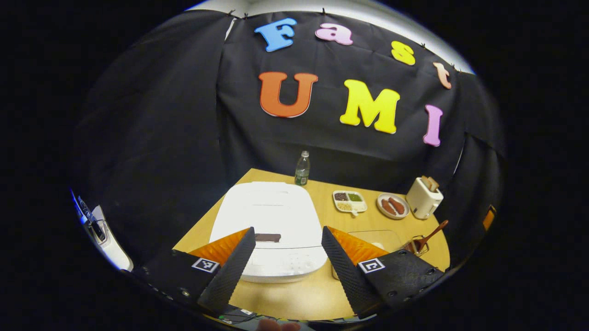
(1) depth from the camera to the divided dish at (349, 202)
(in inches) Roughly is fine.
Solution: About 23 in from the camera.
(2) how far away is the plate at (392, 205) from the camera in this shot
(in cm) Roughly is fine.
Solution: Depth: 57 cm.
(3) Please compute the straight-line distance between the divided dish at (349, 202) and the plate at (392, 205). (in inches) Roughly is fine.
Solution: Roughly 9 in.
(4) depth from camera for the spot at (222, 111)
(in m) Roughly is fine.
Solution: Roughly 0.73 m.
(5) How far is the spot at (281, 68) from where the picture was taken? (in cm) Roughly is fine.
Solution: Roughly 62 cm from the viewpoint.
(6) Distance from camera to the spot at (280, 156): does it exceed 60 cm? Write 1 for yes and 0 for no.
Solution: 1
